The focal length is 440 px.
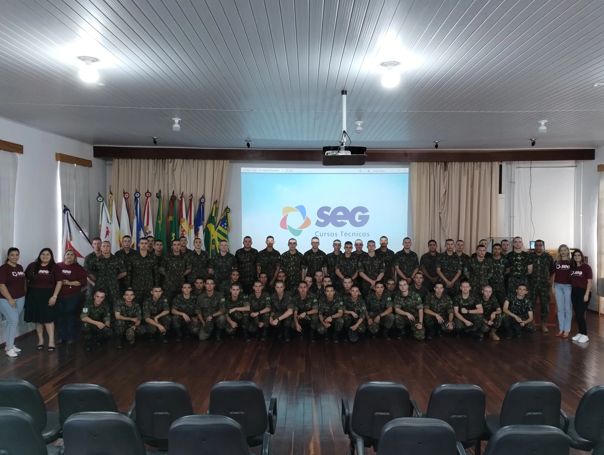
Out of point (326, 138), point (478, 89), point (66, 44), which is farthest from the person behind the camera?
point (326, 138)

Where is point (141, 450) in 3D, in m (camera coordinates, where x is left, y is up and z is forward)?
(0.83, -1.15, 2.29)

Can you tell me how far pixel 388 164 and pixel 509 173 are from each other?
271 centimetres

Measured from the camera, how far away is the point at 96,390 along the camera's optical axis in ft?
9.24

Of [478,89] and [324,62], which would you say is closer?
[324,62]

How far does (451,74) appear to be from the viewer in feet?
14.4

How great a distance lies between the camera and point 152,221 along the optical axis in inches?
369

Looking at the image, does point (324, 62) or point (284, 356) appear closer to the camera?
point (324, 62)

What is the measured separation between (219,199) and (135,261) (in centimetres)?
248

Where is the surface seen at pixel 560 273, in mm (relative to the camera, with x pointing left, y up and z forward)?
(-4219, -756, 7246)

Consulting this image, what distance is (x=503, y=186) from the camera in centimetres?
987

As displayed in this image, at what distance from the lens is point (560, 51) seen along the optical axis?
3758 mm

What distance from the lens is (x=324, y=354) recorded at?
6.33 metres

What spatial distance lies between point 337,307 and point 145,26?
16.5ft

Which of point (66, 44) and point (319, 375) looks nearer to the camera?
point (66, 44)

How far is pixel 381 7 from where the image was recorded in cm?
296

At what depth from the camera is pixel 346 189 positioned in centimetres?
962

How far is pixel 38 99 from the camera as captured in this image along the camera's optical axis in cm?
544

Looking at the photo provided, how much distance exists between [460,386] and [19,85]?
5.23m

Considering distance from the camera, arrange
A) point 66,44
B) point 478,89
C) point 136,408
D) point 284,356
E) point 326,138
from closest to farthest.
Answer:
point 136,408
point 66,44
point 478,89
point 284,356
point 326,138

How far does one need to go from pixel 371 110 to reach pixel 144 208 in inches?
217

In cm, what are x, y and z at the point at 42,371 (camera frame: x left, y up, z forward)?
(323, -180, 553)

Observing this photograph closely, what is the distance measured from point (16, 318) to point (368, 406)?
18.1 feet
